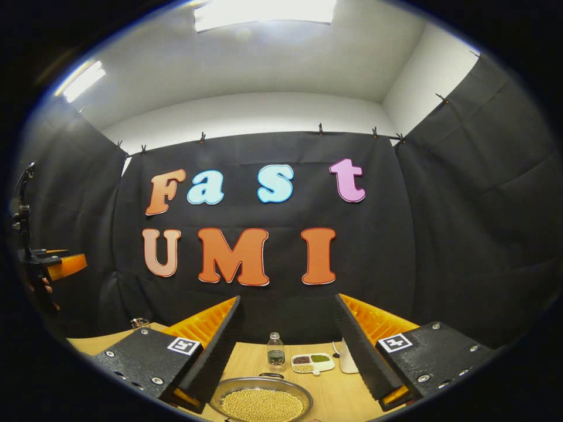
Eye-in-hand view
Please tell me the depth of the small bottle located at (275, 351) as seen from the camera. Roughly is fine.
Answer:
around 42 cm
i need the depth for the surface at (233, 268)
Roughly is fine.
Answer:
around 82 cm
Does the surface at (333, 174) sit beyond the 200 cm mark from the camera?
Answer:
nope
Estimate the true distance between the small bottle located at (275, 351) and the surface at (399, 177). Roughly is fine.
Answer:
around 109 cm
